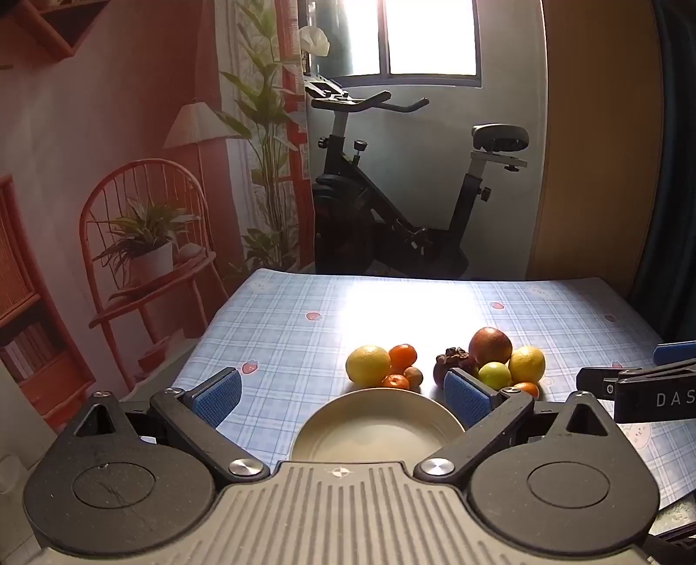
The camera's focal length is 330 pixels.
Given the cream bowl @ column 379, row 428 and the spot at pixel column 135, row 126, the farther one from the lens is the spot at pixel column 135, row 126.
The camera is separated from the spot at pixel column 374, row 413 by 0.38 m.
The 3D distance between the spot at pixel column 525, row 181 and the cream bowl @ column 379, row 428 comes to 1.21 m.
Measured from the camera, the farther of the spot at pixel column 327, row 414 and the spot at pixel column 525, row 181 is the spot at pixel column 525, row 181.
The spot at pixel column 81, row 334 sits 0.62 m from the camera.
The estimated depth of the spot at pixel column 367, row 158 from the camera is 1.45 m.
The depth of the spot at pixel column 380, row 56 is 1.28 m.
